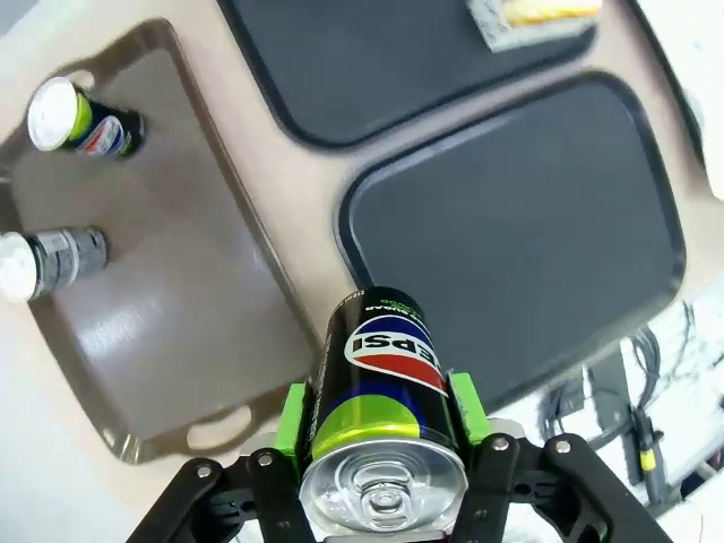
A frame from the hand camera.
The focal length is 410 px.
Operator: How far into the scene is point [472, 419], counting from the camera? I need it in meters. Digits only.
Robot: 0.114
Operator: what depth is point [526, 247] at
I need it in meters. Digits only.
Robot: 0.362
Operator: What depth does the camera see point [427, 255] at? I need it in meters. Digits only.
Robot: 0.361
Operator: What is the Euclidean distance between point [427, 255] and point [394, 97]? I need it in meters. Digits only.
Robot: 0.142
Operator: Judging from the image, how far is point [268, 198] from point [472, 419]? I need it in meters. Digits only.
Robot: 0.286
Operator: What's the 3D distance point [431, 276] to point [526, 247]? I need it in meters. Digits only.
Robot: 0.095
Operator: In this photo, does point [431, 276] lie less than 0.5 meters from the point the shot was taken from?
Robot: Yes
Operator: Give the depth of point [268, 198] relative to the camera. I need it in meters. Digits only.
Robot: 0.351
